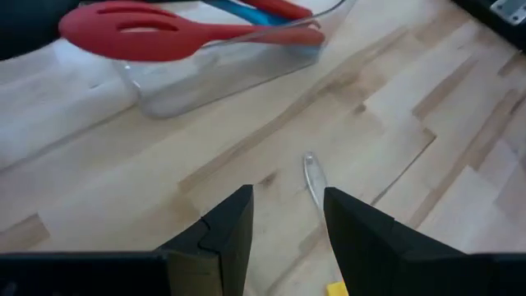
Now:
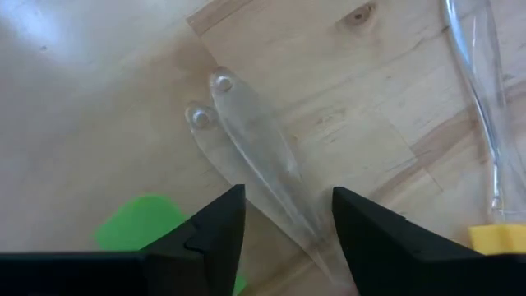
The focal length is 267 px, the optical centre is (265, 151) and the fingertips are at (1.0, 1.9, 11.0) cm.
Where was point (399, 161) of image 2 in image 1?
[293, 252]
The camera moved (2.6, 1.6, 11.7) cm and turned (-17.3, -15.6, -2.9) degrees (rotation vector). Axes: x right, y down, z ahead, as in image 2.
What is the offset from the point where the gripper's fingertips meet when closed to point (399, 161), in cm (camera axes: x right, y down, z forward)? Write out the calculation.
In image 1: (293, 252)
Lens distortion: small
With the camera's turn undone = (293, 252) rotated by (17.3, 15.6, 2.9) degrees = (363, 173)
Disparity in x = 363 - 399 = -36 px
Pixels from centre = 363 - 265 = 98 px
Depth = (focal length * move right - pixels from centre * move ahead) / disparity = (267 * 2.6 - 98 * 11.7) / (-36) = (694.2 - 1146.6) / (-36) = -452.4 / (-36) = 12.6 cm
Right of the camera = (x - centre x) * depth / focal length = (399 - 265) * 12.6 / 267 = 6.3 cm
Down from the camera = (y - centre y) * depth / focal length = (161 - 151) * 12.6 / 267 = 0.5 cm
From the fingertips = (right, down, depth) - fingertips = (6.3, 0.5, 12.6) - (1.0, 1.9, 11.0) = (5.3, -1.4, 1.6) cm
Between the fingers? no
